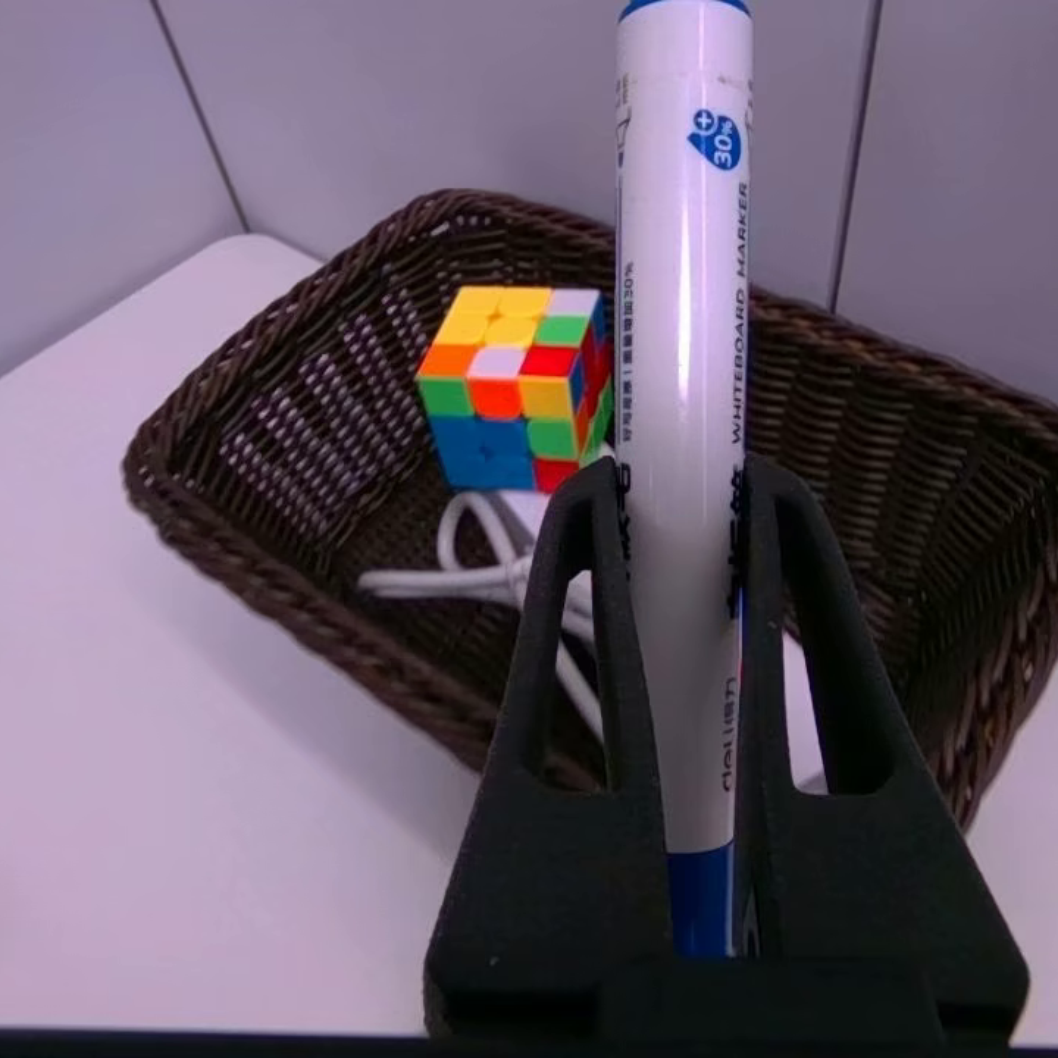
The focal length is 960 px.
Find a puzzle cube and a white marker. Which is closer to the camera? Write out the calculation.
Puzzle cube: at (516, 385), depth ≈ 32.7 cm
White marker: at (682, 412), depth ≈ 11.6 cm
Comparison: 11.6 < 32.7
Closer to the camera: white marker
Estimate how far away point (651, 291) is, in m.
0.115
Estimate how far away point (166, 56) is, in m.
0.511
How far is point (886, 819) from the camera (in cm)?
7.4
